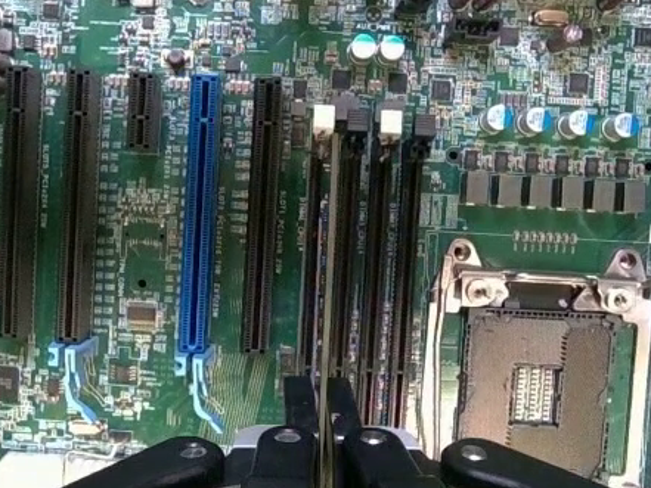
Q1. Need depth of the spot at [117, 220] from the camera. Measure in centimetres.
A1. Roughly 19.3 centimetres.

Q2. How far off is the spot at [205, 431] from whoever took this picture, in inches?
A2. Close to 7.8 inches.

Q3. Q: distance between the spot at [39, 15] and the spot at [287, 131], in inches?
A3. 3.7 inches or so.

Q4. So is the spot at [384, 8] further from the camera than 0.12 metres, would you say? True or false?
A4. true

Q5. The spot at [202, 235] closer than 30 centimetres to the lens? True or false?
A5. true

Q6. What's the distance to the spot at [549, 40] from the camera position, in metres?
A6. Approximately 0.199 metres.

